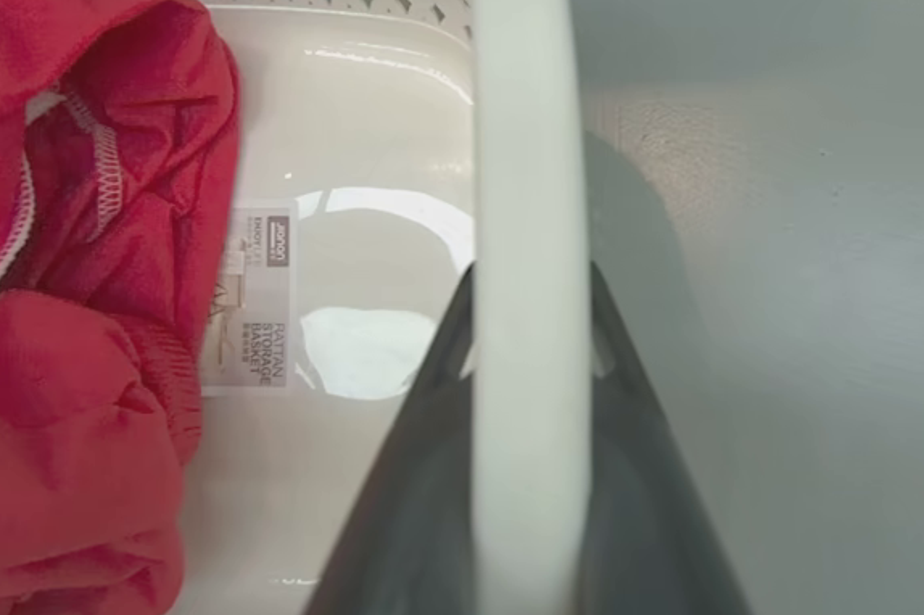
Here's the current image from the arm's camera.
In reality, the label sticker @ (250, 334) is 2.3 cm wide.
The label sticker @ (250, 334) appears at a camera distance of 22.9 cm.
